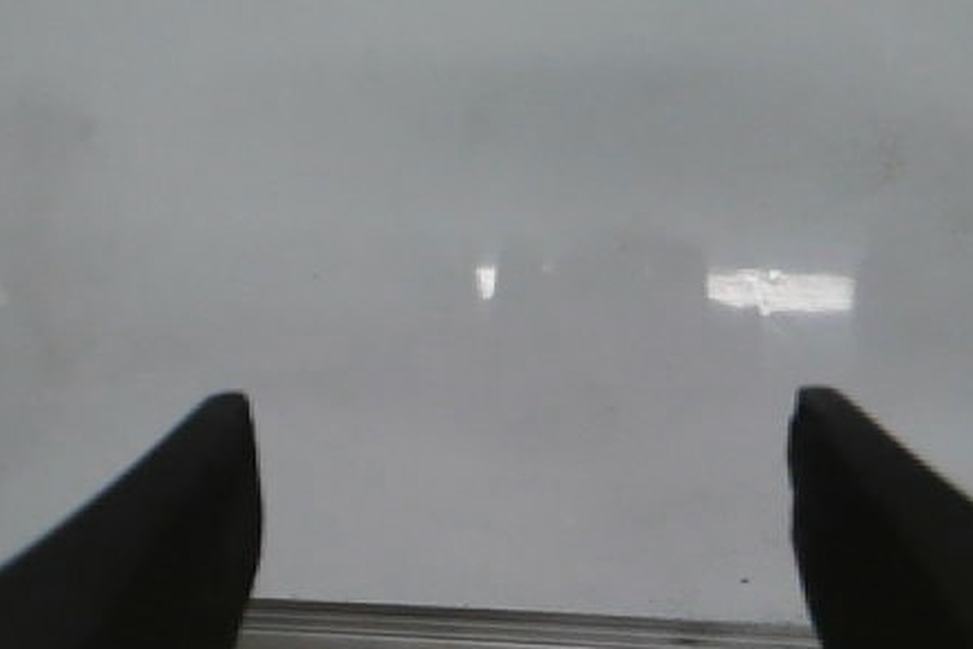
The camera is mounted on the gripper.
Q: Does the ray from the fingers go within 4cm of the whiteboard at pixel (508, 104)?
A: yes
